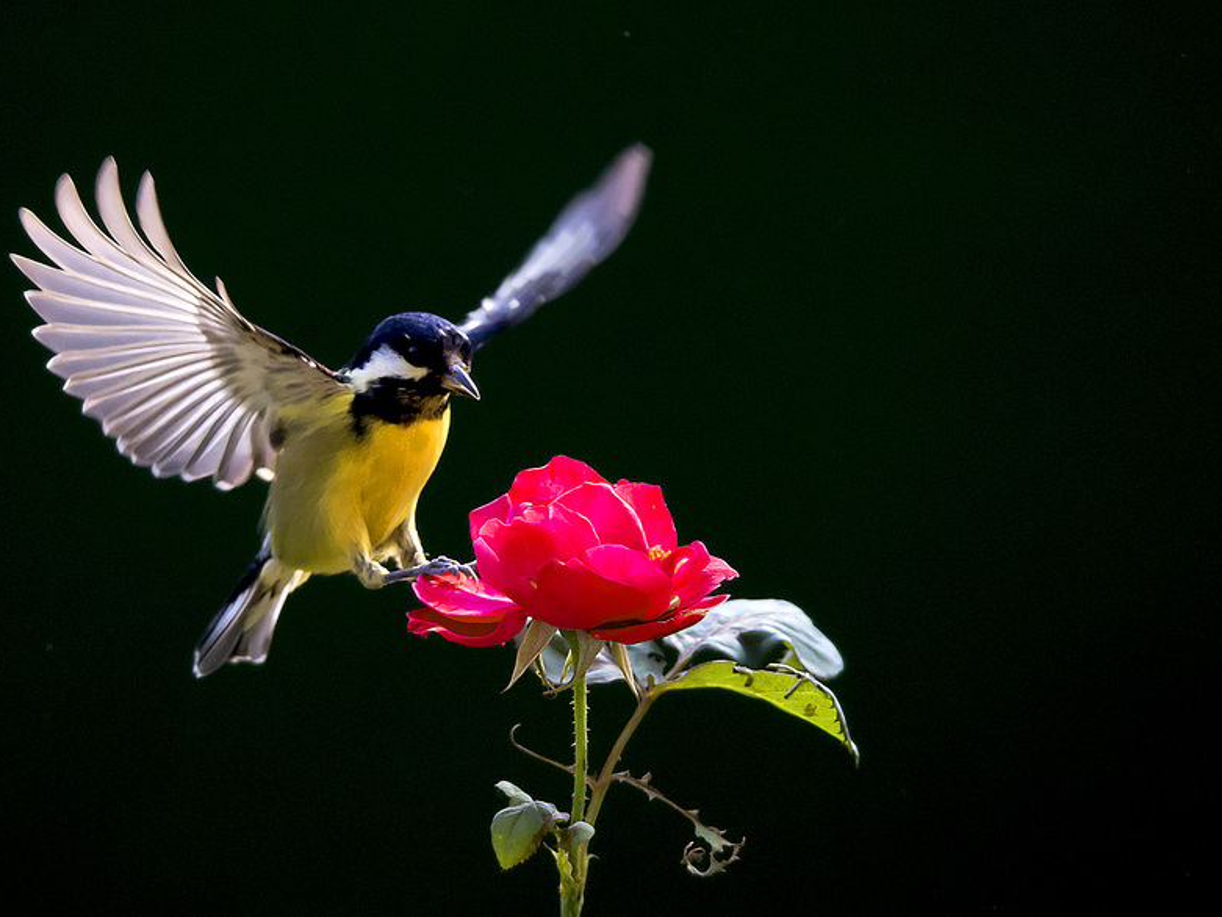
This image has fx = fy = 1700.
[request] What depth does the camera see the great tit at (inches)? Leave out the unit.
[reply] 15.2
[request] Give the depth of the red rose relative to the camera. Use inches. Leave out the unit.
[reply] 10.3
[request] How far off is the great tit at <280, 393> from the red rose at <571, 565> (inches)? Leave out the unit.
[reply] 5.6
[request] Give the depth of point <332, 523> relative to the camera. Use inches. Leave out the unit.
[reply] 15.2
